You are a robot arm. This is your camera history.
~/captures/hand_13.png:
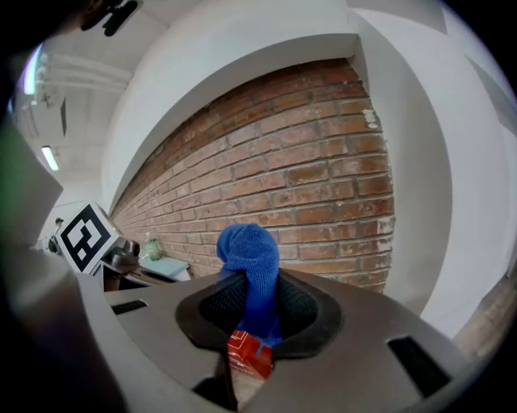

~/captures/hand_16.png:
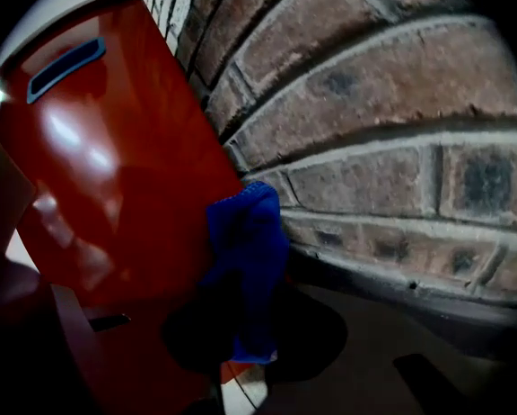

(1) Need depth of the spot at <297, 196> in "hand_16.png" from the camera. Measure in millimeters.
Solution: 141
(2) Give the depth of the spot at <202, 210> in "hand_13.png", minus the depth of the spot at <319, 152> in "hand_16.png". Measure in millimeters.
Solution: 403
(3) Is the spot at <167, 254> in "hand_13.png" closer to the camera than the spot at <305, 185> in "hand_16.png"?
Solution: no
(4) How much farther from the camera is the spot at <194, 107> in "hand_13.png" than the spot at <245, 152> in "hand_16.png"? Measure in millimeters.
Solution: 188
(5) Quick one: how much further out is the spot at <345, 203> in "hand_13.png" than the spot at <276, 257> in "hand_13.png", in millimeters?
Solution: 205
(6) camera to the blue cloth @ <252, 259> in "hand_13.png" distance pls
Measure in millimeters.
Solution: 93
